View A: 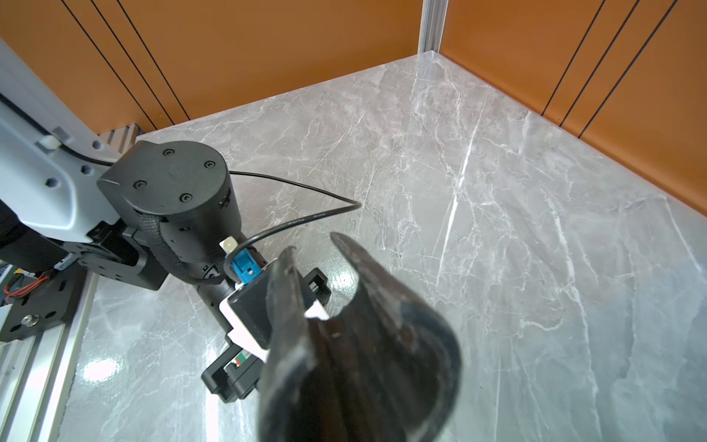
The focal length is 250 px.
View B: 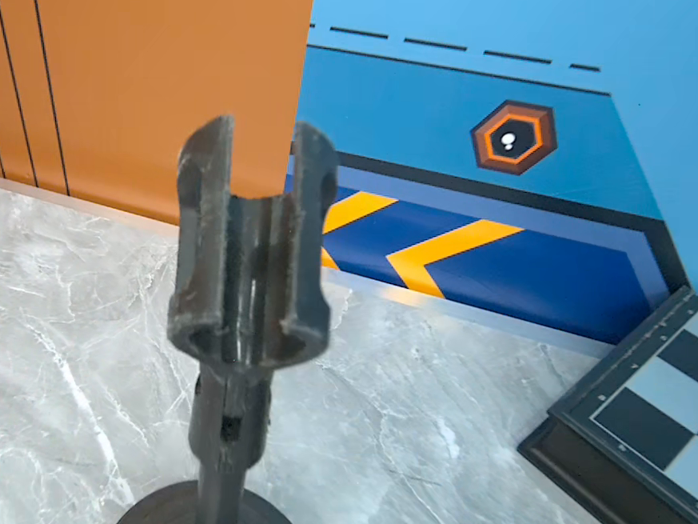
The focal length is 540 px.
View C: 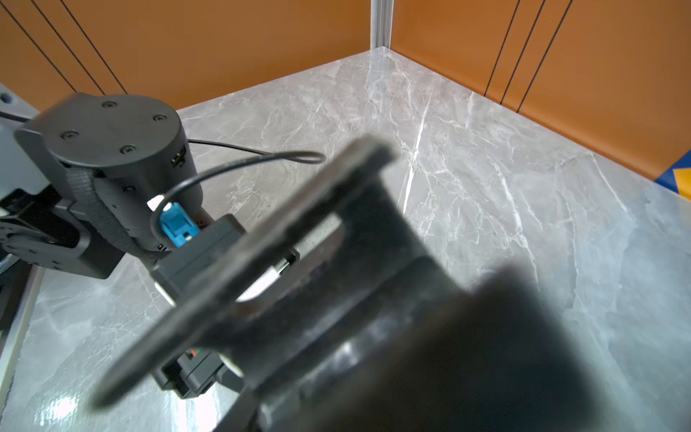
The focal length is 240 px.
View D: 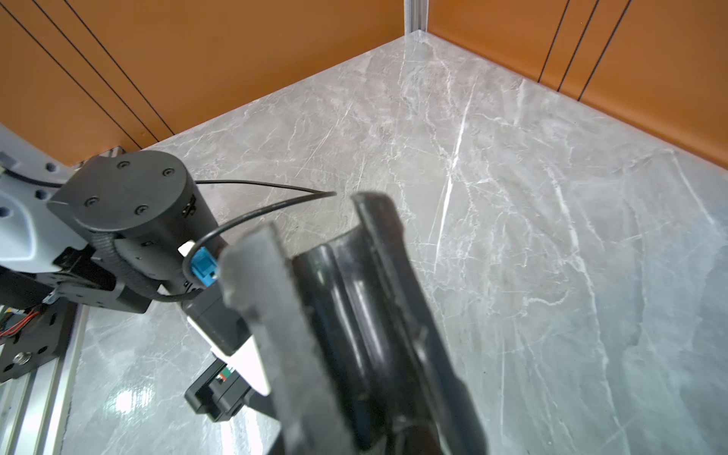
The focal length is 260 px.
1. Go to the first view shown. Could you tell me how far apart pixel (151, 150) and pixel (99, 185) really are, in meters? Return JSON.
{"result_m": 0.034}
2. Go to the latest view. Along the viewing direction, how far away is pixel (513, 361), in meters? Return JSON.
{"result_m": 0.211}
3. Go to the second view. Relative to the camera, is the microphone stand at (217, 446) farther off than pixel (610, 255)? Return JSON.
{"result": false}
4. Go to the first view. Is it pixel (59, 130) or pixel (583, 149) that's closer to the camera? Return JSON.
{"result": "pixel (59, 130)"}
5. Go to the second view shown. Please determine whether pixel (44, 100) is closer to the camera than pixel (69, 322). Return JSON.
{"result": false}
